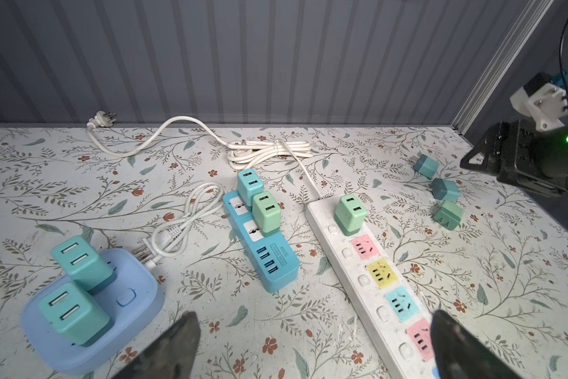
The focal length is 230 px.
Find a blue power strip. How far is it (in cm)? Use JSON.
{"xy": [276, 262], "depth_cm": 30.8}
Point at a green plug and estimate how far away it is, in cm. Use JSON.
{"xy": [266, 212], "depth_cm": 30.2}
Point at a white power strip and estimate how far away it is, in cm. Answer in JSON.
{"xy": [384, 305], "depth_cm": 29.4}
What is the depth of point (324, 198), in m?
0.401
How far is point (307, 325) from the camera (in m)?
0.292
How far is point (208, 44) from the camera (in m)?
0.463
